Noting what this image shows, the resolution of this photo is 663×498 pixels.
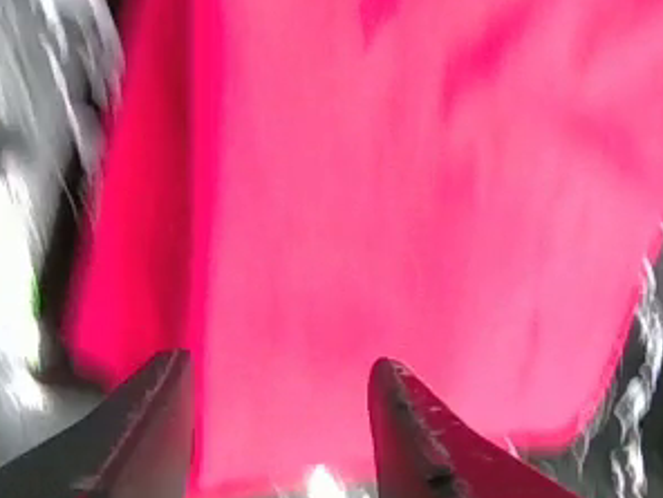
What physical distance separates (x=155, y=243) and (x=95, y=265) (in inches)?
0.66

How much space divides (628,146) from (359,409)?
137 millimetres

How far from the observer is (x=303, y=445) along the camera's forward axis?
0.263 m

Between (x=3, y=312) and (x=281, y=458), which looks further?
(x=281, y=458)

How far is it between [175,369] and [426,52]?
14.3 centimetres

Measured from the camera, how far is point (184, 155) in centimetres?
21.9

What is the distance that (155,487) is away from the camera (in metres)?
0.108

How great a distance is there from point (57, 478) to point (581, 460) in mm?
351

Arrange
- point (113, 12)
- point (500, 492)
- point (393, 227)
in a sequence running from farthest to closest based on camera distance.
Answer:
point (393, 227), point (113, 12), point (500, 492)

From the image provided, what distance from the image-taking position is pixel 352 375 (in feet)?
0.870

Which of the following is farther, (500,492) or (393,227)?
(393,227)

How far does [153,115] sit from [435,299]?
10.9 centimetres

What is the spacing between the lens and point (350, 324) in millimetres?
258

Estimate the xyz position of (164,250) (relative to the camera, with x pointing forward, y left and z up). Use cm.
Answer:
(22.5, 4.3, 0.0)

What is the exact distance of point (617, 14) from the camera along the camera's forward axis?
11.53 inches

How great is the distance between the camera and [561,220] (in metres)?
0.302

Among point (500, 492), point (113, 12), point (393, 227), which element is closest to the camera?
point (500, 492)

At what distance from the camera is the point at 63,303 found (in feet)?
0.759

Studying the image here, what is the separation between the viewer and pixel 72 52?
21.4 centimetres

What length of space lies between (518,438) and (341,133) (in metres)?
0.156

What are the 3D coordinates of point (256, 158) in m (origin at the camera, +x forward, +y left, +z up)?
(0.224, 0.019, 0.023)

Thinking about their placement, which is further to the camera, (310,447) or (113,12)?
(310,447)

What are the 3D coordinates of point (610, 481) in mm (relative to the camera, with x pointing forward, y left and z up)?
(422, -133, -111)
